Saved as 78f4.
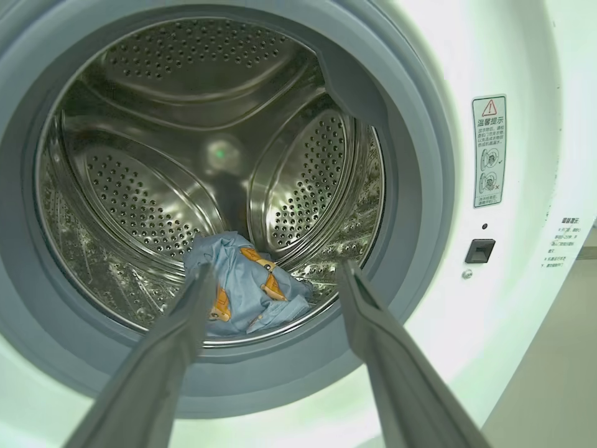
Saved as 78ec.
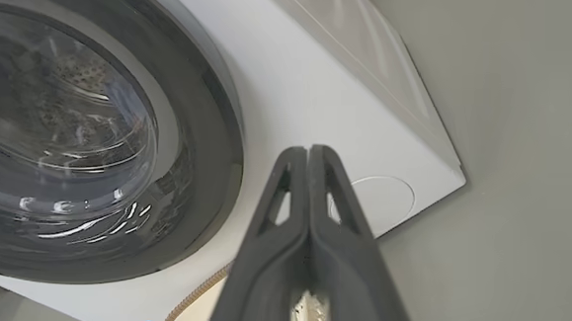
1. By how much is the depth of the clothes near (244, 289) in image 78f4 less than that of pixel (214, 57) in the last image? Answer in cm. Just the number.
8.5
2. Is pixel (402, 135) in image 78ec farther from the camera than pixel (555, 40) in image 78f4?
yes
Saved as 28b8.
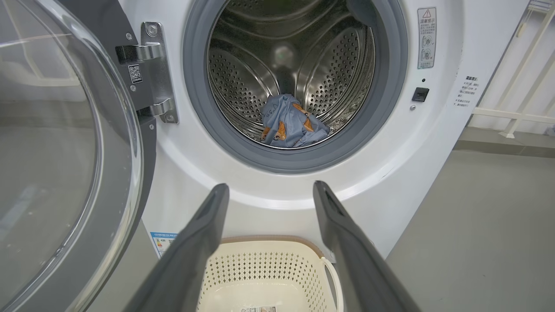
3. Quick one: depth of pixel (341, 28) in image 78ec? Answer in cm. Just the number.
52.4
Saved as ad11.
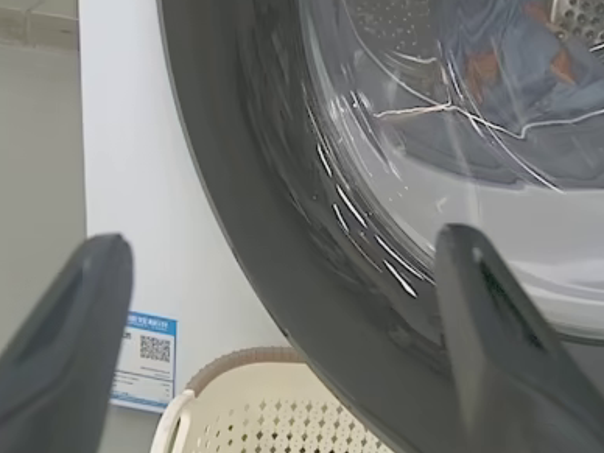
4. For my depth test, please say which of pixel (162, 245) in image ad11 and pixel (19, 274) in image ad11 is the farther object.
pixel (19, 274) in image ad11
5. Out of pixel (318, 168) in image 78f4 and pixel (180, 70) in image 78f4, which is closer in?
pixel (180, 70) in image 78f4
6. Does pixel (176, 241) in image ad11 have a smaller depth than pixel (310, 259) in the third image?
no
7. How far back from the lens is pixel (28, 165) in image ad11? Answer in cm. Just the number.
98.7
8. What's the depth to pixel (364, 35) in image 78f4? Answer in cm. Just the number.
14.7
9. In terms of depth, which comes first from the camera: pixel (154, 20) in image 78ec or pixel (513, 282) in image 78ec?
pixel (154, 20) in image 78ec
